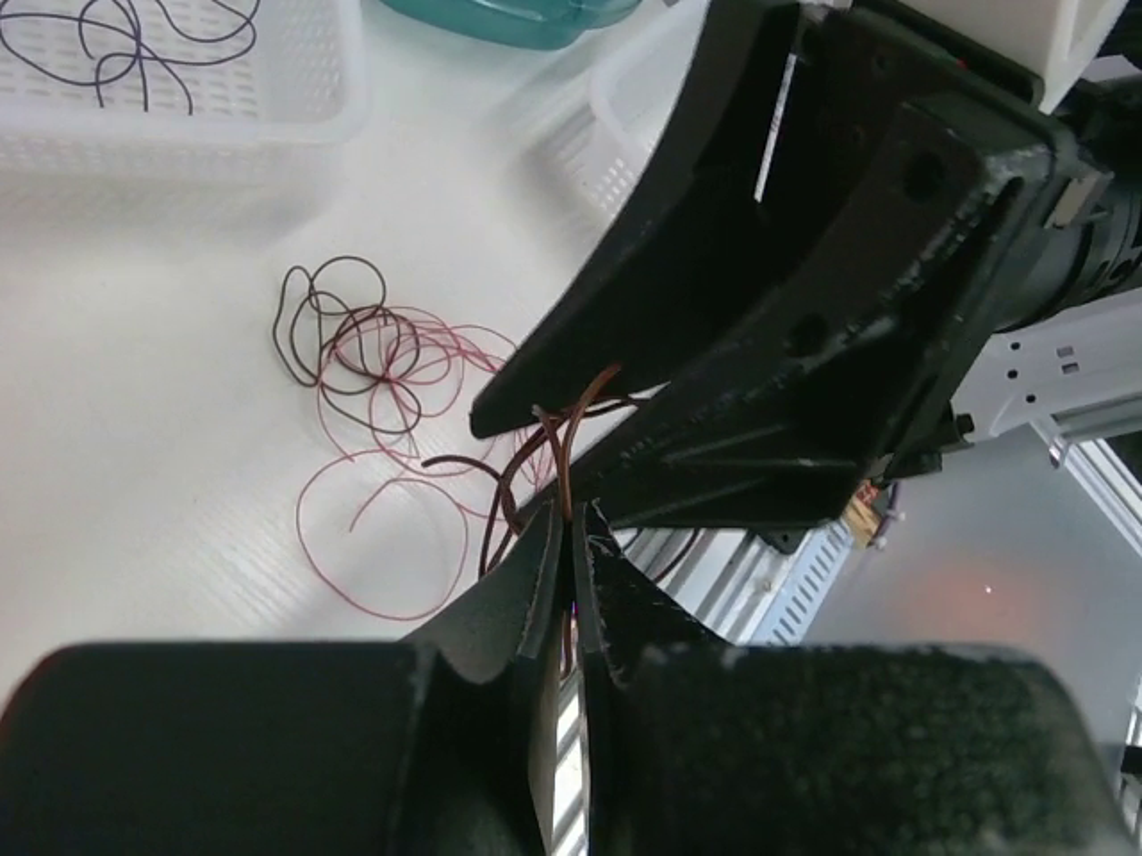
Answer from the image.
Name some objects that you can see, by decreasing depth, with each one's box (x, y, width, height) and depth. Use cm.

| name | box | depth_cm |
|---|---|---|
| white plastic basket | [580, 0, 127, 218] | 52.8 |
| red wire | [318, 307, 187, 148] | 46.9 |
| white plastic basket | [0, 0, 368, 216] | 45.1 |
| black wire | [271, 255, 154, 182] | 44.6 |

